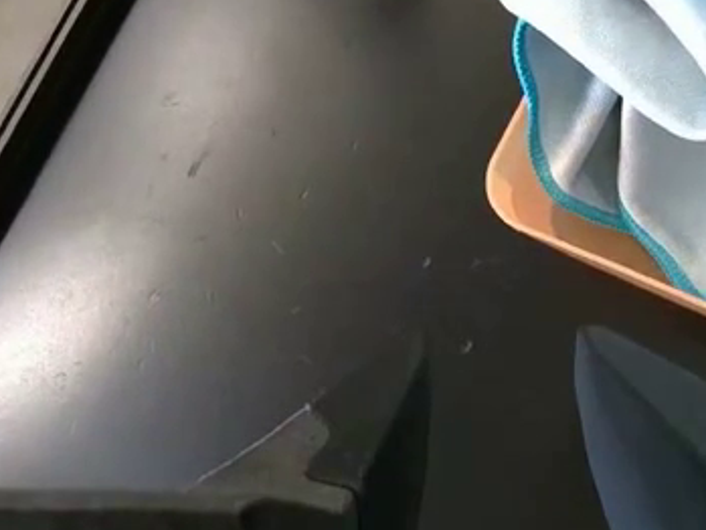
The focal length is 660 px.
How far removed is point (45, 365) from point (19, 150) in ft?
0.47

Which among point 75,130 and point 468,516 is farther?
point 75,130

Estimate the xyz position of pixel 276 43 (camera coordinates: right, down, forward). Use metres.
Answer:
(-0.042, -0.124, 0.370)

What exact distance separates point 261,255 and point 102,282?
11.0cm

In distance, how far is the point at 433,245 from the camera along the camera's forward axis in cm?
29.9

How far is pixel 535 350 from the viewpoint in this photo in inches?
10.53

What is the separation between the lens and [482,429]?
0.893 feet

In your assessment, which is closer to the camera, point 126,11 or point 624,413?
point 624,413

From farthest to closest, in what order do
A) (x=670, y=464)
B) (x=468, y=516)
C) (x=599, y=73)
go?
(x=468, y=516), (x=599, y=73), (x=670, y=464)

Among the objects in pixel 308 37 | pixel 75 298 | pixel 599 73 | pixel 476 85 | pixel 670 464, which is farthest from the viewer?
pixel 75 298

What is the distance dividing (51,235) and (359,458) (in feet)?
1.33

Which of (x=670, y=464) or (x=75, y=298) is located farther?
(x=75, y=298)

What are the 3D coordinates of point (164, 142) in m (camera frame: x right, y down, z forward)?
(-0.107, -0.071, 0.396)

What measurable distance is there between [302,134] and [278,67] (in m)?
0.05

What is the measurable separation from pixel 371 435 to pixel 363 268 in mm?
246

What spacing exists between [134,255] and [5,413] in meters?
0.12

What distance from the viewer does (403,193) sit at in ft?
1.02

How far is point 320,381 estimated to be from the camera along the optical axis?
0.31 metres

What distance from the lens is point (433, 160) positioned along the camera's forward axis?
0.31 m

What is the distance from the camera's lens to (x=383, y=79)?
33.0 centimetres

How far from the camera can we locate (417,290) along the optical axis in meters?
0.30

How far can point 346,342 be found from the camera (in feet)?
1.02

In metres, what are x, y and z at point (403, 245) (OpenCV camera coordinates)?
(0.025, -0.009, 0.307)
